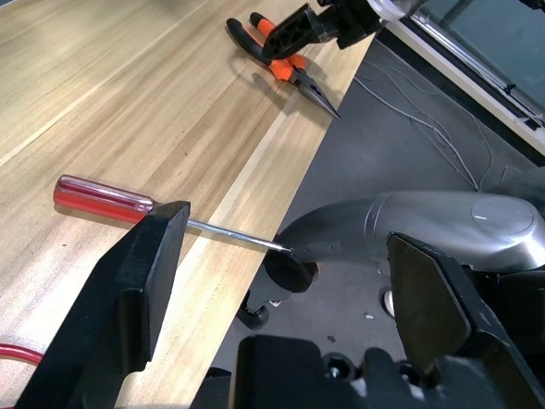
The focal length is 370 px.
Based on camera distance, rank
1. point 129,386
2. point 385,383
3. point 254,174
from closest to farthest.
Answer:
point 385,383, point 129,386, point 254,174

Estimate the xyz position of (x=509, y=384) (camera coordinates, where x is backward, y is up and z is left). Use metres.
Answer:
(-0.073, -0.036, -0.047)

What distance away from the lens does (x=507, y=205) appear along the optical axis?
15.04 inches

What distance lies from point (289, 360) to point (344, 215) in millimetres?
440

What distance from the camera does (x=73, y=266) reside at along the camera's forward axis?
0.798ft

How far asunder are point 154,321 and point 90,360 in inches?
1.02

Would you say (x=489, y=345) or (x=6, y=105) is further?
(x=6, y=105)

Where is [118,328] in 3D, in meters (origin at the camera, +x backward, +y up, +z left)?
(-0.078, -0.027, 0.033)

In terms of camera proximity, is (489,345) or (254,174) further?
(254,174)

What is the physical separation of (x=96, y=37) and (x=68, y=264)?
0.233 m

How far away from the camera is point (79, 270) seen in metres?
0.243

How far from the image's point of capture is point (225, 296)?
27.3 centimetres

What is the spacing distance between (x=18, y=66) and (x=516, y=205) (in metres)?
0.484

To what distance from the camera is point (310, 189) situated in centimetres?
122.3

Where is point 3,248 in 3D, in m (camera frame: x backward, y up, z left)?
(-0.233, -0.029, 0.175)

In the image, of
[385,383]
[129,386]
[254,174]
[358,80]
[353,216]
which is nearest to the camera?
[385,383]

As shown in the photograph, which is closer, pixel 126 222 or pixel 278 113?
pixel 126 222

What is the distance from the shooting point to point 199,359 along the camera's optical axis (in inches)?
9.58

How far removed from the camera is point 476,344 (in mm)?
82

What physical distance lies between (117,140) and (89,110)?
0.122ft

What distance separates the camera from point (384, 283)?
111.7cm

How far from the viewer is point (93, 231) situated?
0.260m

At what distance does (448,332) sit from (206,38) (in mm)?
414
